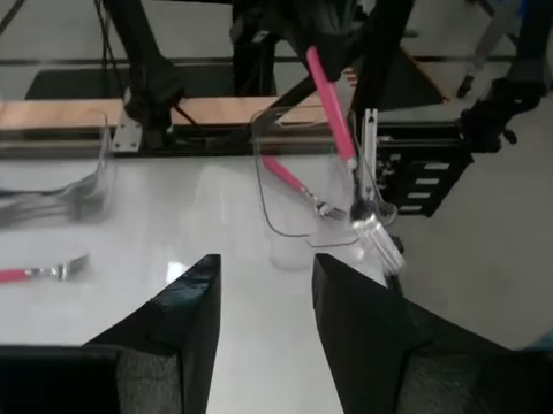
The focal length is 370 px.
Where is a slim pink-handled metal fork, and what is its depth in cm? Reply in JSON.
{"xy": [325, 211], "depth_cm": 60.6}
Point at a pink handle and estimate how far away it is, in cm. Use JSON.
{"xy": [325, 87], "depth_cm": 29.9}
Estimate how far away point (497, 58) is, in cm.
241.5
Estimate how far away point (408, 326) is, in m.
0.064
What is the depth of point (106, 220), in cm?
61.1
